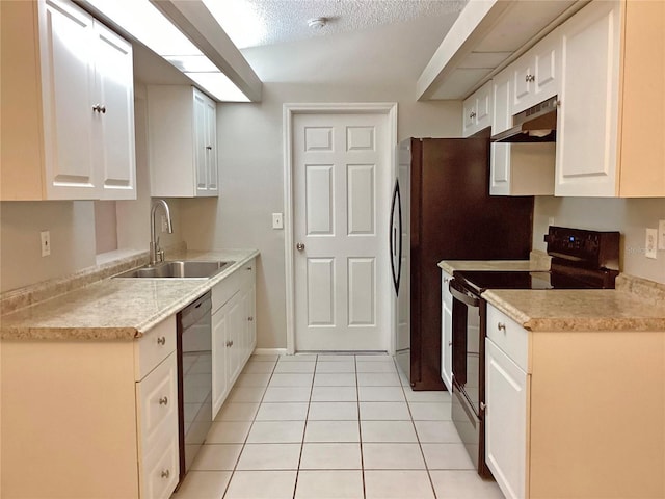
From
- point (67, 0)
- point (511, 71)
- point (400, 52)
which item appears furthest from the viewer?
point (400, 52)

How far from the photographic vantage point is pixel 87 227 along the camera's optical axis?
267 cm

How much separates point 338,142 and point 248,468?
2662mm

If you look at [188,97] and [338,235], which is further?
[338,235]

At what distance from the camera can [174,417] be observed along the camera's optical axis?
223cm

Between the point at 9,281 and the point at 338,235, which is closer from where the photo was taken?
the point at 9,281

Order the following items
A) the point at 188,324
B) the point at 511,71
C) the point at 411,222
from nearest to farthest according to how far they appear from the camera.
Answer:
the point at 188,324 → the point at 511,71 → the point at 411,222

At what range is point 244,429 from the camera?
118 inches

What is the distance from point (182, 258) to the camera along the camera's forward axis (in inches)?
151

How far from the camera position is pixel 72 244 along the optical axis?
2.52 meters

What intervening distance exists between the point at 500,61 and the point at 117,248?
2.64m

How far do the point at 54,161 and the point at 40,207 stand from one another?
0.47 m

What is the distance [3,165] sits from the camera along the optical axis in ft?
5.97

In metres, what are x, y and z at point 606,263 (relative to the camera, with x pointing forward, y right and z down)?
(2.44, 1.26, 0.06)

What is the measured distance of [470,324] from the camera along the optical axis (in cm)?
263

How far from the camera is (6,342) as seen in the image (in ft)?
5.94

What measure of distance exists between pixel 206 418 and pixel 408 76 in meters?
2.95

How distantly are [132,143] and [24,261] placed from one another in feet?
2.52

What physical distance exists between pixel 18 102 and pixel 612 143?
82.3 inches

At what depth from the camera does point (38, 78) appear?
5.91 feet

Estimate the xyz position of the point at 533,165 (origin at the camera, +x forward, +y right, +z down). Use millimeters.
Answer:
(3016, 1145, -476)

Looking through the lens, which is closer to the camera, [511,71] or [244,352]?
[511,71]

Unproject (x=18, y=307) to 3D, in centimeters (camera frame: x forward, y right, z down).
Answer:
(205, -122, 22)
